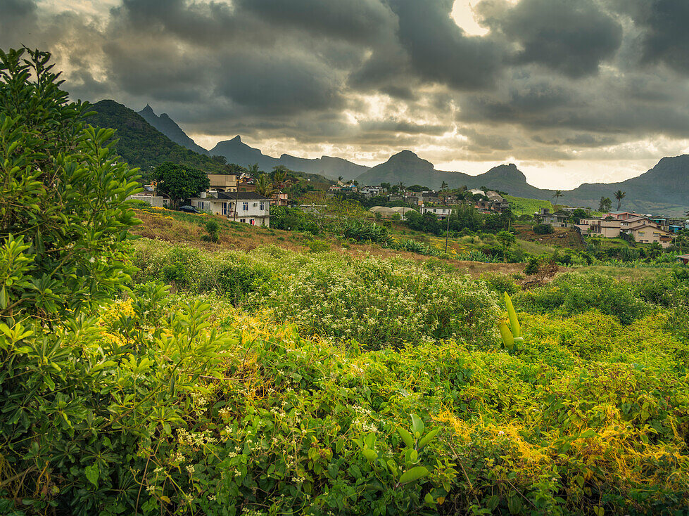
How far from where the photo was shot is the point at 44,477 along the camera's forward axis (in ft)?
7.84

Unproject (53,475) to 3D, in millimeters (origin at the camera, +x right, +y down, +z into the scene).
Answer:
(-1767, 1323, 2352)

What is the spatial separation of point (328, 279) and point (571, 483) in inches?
178

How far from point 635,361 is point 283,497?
164 inches

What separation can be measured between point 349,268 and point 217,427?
4.92 m

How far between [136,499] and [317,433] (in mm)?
1194

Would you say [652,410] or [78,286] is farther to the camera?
[652,410]

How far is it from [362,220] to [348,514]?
5136cm

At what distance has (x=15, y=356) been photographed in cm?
212

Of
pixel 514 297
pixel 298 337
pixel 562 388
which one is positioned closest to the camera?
pixel 562 388

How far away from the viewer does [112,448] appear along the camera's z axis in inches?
90.0

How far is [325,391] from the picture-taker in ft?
10.3

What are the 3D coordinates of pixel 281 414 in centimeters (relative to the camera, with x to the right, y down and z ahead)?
(-45, 112, 274)

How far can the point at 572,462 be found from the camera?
251 centimetres

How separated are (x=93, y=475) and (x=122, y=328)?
982 mm

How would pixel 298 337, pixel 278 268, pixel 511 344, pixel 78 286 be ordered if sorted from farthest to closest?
pixel 278 268 → pixel 511 344 → pixel 298 337 → pixel 78 286

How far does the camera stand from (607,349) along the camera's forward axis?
6353 mm

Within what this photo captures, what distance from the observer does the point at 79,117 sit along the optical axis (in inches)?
102

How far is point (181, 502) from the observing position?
2373mm

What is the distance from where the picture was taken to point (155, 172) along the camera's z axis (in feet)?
180

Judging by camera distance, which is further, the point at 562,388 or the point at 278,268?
the point at 278,268

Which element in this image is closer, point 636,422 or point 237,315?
point 636,422

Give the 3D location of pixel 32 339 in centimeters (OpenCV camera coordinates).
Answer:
(-172, 45, 214)
